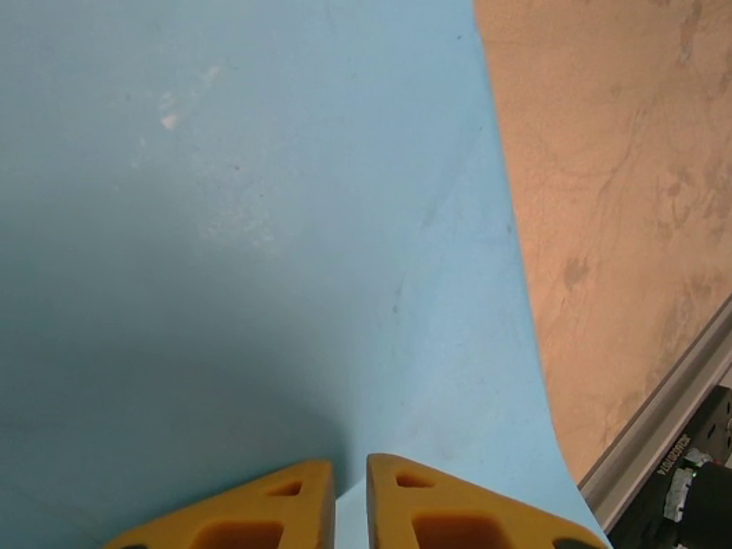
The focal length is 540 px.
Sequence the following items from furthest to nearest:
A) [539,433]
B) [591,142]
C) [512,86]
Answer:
[591,142]
[512,86]
[539,433]

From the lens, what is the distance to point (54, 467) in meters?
0.06

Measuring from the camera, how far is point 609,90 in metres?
0.27

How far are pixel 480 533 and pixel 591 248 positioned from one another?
23.7 centimetres

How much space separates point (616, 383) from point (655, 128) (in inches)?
5.81

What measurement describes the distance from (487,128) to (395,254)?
3.4 centimetres

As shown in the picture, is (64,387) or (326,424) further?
(326,424)

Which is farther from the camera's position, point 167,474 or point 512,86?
point 512,86

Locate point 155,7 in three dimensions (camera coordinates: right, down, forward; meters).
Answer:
(-0.024, -0.030, 0.060)

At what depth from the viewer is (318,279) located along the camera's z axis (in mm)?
81

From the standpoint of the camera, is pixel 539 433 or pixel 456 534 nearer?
pixel 456 534

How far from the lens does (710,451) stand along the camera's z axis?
42.8 cm

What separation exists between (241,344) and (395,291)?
0.095 feet

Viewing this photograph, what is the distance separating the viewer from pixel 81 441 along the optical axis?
0.06 meters

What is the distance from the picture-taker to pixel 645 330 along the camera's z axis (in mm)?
340

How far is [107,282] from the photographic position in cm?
6.2

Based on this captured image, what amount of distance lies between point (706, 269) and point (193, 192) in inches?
16.58

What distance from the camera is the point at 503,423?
0.377 ft

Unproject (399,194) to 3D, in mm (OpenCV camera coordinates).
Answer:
(6, -13, 90)

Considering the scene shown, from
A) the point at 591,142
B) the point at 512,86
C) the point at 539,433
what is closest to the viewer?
the point at 539,433

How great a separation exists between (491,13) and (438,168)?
14.3 cm

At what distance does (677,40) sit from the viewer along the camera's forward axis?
0.32 m

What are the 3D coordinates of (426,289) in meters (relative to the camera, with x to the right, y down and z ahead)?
(0.011, 0.003, 0.097)
